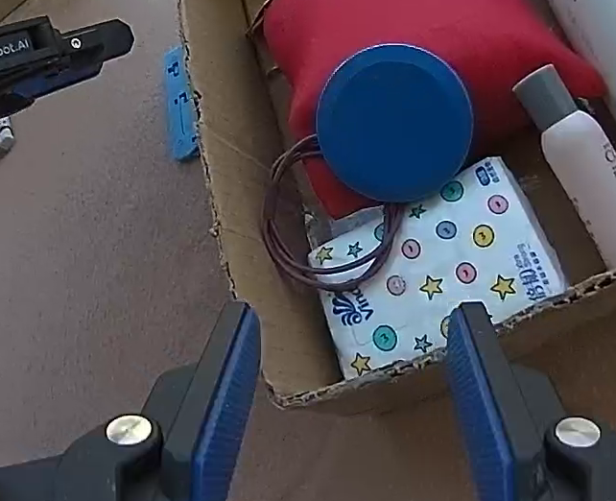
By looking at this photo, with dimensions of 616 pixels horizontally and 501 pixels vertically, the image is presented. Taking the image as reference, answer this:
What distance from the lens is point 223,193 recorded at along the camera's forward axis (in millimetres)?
199

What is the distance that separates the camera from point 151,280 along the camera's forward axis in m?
0.287

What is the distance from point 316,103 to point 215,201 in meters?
0.047

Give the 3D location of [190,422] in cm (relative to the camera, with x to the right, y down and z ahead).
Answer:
(-1.8, 2.6, 8.6)

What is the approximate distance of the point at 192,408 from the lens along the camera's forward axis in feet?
0.292

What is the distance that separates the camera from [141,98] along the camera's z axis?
1.110 feet

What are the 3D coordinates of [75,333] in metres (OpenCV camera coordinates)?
(-0.127, 0.048, 0.305)

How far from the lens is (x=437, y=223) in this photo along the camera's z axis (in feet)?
0.594

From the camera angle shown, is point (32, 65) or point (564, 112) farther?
point (32, 65)

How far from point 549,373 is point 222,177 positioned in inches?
5.13

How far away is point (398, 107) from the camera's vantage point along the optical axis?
177 millimetres

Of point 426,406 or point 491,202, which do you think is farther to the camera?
point 426,406

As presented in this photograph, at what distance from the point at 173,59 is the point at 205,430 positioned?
28.1 cm

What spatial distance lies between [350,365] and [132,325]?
0.142m

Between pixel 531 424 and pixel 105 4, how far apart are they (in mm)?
428

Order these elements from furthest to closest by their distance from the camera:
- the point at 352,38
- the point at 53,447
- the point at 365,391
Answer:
the point at 53,447 > the point at 352,38 > the point at 365,391

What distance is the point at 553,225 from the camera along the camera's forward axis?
19.0 cm

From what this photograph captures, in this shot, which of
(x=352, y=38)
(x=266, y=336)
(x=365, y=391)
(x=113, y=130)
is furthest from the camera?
(x=113, y=130)

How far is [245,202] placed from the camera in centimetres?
20.8

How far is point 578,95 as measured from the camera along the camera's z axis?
0.172 m

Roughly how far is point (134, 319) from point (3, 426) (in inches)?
5.10

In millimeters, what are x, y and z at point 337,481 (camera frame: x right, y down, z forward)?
(10, 87, 210)

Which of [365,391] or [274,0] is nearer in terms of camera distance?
[365,391]
